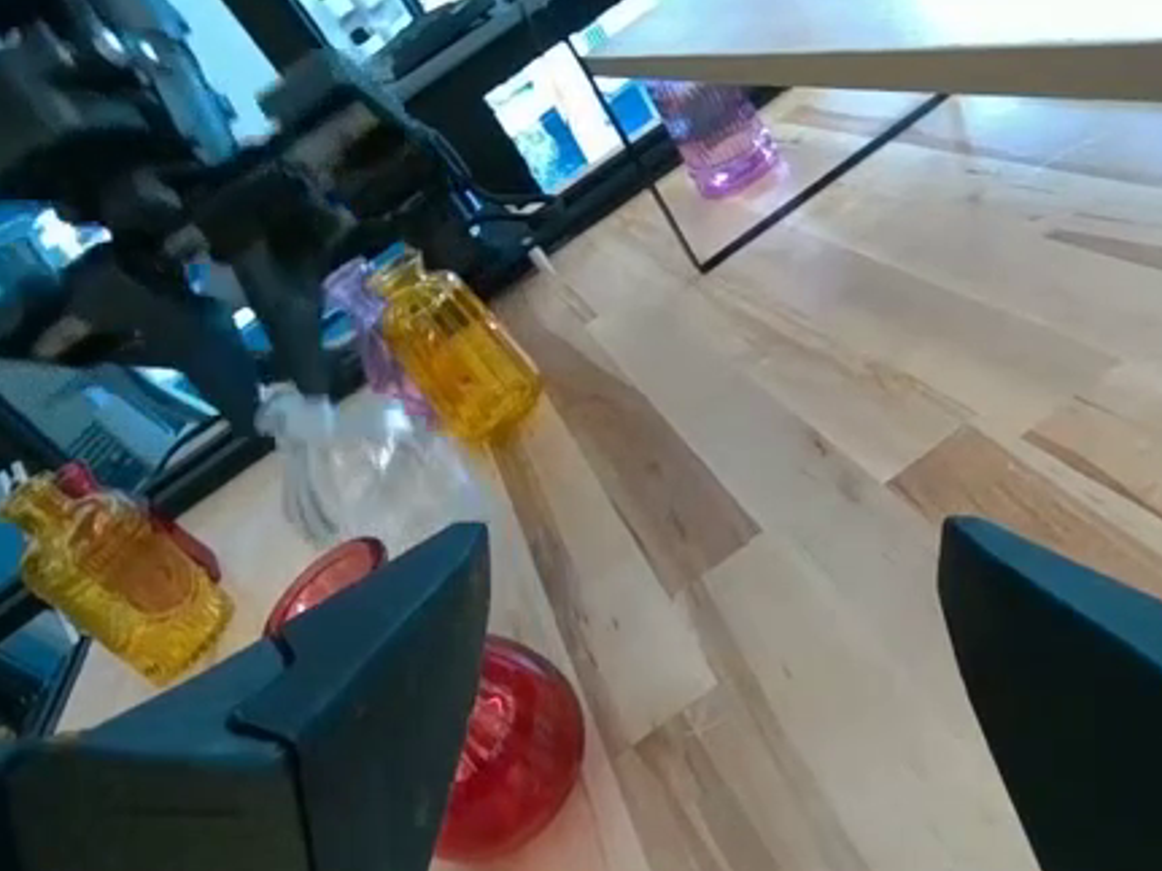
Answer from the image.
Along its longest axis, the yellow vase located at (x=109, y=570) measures 5.2 inches.
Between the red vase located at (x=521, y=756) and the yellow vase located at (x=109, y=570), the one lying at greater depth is the yellow vase.
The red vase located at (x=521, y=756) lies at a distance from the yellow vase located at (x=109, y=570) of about 13.2 inches.
